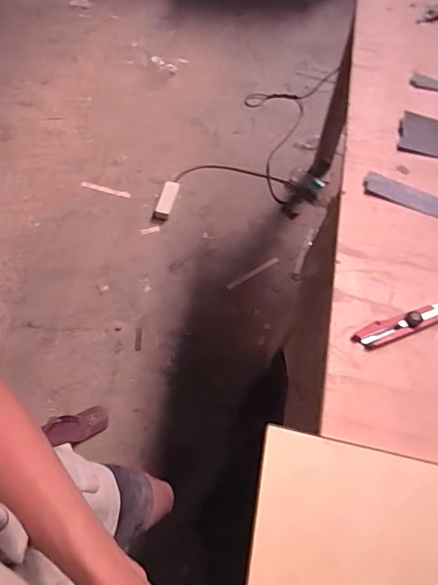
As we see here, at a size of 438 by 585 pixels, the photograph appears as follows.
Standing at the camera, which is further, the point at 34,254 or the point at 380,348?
the point at 34,254

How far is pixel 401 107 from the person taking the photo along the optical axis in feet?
2.799

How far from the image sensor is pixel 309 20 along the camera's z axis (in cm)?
229.7

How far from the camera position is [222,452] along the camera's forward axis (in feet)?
4.377

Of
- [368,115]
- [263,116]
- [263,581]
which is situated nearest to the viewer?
[263,581]

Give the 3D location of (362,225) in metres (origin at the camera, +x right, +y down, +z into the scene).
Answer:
(0.217, -0.104, 0.729)

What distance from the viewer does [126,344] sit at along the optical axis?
145.8 centimetres

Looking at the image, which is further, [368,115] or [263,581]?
[368,115]

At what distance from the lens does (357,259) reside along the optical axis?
0.705 metres

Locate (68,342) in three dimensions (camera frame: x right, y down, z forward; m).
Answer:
(-0.502, 0.162, 1.433)

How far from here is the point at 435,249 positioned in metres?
0.723

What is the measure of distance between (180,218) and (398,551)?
1.358 metres

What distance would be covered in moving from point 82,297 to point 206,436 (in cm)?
61.8

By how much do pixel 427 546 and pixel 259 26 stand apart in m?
2.364

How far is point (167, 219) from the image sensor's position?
5.552 ft

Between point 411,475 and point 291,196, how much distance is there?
4.447 feet

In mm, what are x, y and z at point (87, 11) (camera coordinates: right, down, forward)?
(-647, -1354, 2117)

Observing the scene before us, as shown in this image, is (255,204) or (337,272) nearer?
(337,272)

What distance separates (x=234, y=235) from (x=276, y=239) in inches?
6.09

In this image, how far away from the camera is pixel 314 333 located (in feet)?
2.755

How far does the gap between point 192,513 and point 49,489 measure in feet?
3.359

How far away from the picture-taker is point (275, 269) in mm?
1638

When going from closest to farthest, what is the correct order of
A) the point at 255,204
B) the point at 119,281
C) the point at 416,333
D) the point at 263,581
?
the point at 263,581 < the point at 416,333 < the point at 119,281 < the point at 255,204
